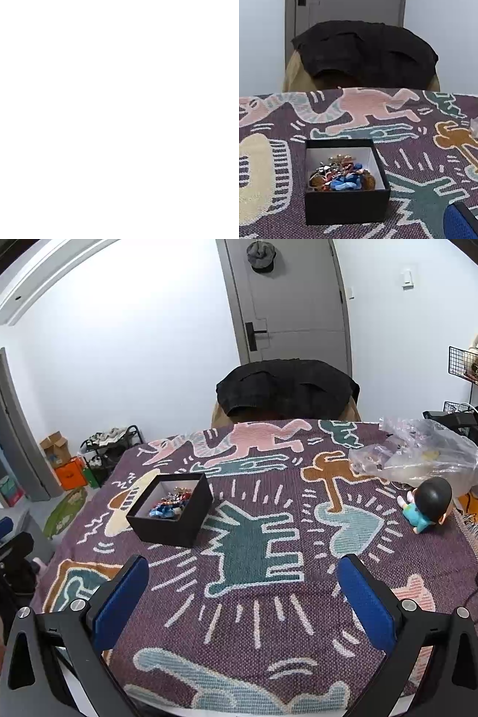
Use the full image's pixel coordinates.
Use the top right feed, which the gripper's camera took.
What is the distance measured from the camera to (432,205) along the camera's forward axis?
363 mm

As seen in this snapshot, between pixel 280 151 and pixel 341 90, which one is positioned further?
pixel 341 90

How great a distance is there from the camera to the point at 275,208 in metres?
0.328

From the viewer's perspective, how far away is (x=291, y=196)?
0.350 m

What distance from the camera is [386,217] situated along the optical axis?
1.105 feet

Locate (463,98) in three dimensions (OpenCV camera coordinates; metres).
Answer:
(0.309, -0.064, 0.725)

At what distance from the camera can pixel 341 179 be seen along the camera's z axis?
0.324 meters

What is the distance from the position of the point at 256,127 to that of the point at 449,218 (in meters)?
0.471

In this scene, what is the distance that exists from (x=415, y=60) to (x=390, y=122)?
0.339 metres

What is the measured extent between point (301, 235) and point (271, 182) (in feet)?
0.358

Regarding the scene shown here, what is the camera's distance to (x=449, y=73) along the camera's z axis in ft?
4.872

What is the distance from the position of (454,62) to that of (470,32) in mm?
213

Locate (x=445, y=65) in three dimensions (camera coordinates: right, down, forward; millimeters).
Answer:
(530, -324, 1505)

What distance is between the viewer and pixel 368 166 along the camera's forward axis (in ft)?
1.328

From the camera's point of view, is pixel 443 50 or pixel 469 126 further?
pixel 443 50

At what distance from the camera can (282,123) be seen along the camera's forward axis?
52.9 cm

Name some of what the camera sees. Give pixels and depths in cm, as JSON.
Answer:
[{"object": "black box", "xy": [346, 206], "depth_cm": 30.2}, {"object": "black garment", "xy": [364, 55], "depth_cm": 83.1}]

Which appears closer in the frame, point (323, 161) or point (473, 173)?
point (323, 161)
